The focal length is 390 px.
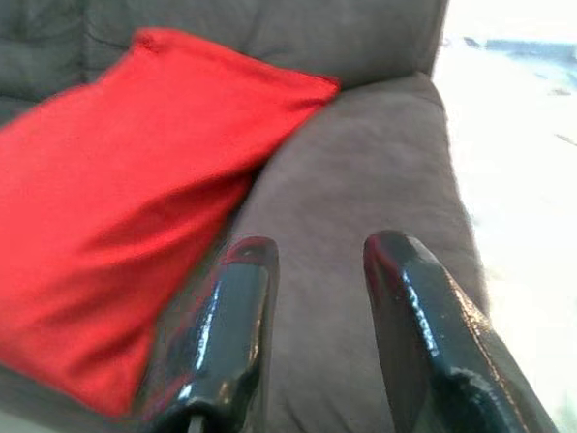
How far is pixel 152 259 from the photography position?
40.0 centimetres

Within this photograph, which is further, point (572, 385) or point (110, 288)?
point (572, 385)

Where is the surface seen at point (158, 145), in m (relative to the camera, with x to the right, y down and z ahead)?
(-0.160, -0.087, 0.479)

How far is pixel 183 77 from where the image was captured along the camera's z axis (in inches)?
24.51

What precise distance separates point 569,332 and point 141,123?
1048 mm

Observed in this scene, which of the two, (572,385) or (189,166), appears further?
(572,385)

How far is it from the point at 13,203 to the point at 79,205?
6.9 centimetres

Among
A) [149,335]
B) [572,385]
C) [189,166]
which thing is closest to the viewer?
[149,335]

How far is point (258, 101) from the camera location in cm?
59.8

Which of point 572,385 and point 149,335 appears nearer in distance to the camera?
point 149,335

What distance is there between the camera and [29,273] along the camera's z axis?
1.135ft

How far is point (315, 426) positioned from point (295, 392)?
0.078ft

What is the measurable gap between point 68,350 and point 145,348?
0.074m

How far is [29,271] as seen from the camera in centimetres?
34.6

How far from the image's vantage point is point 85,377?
34.1 centimetres

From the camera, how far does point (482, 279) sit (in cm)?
34.1

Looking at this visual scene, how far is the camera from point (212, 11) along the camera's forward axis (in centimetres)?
68.4

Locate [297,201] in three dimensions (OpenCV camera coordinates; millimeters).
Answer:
(10, -16, 414)

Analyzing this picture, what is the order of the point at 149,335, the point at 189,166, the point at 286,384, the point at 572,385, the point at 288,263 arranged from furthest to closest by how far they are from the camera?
the point at 572,385
the point at 189,166
the point at 149,335
the point at 288,263
the point at 286,384

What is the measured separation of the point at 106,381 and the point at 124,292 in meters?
0.080

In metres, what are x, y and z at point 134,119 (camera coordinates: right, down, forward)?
(-0.205, -0.128, 0.518)

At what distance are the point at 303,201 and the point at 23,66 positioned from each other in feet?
2.658

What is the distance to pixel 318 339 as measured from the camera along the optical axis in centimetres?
27.3
